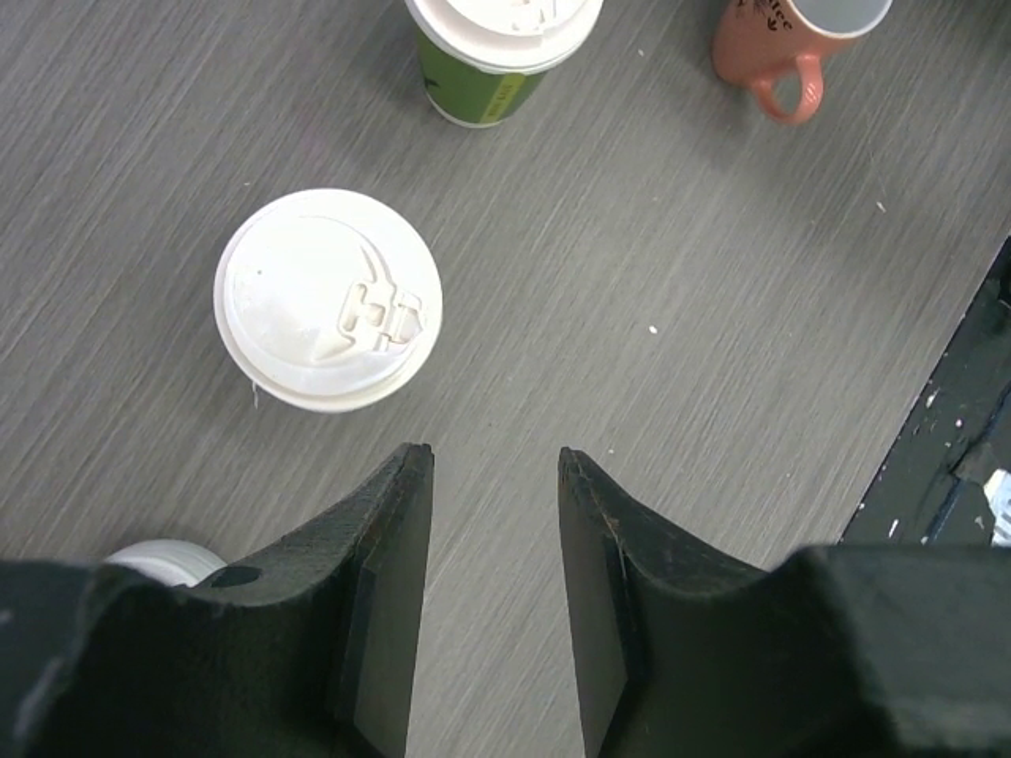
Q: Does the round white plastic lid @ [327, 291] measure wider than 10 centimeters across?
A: no
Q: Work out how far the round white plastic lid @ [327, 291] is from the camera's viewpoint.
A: Somewhere near 24.2 centimeters.
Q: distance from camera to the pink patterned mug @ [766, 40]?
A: 33.4 centimeters or so.
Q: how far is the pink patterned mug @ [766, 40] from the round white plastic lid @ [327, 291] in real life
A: About 27.6 centimeters apart.
